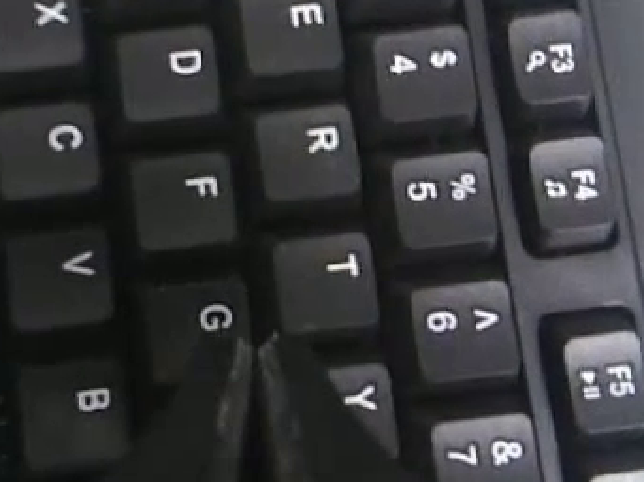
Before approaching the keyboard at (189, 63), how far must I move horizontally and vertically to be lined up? 1 cm left and 4 cm up
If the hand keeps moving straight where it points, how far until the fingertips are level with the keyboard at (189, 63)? Roughly 4 cm
